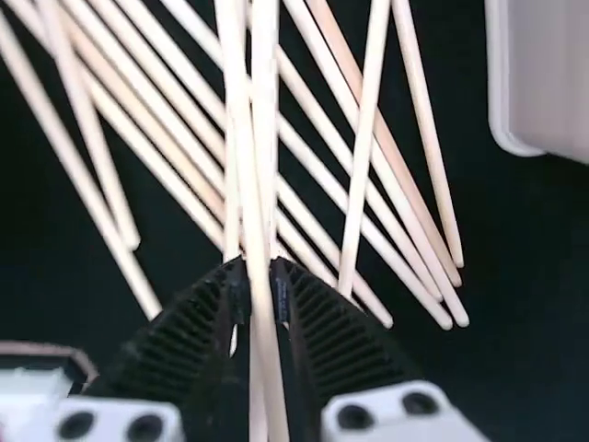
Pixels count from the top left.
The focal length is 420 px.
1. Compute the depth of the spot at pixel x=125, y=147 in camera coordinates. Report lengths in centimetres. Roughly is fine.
Looks like 15 centimetres.
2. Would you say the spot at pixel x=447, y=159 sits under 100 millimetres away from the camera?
No
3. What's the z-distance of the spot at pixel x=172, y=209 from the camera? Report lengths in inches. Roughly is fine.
The depth is 6 inches.
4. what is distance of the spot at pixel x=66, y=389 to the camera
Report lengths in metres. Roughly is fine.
0.18 metres, roughly.
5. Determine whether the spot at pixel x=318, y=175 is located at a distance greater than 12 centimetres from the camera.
Yes
